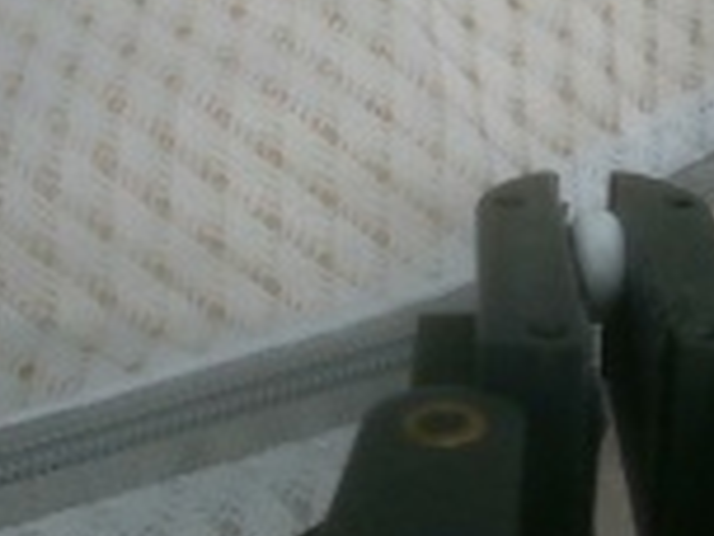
1. Guess how far the surface at (63, 350) is from the lens.
5.4 in.
2. Find the distance between the surface at (359, 44) and the surface at (462, 481).
3.5 in.
3. Compare the depth of the surface at (359, 44) and the surface at (462, 481). Which is farther?
The surface at (359, 44).
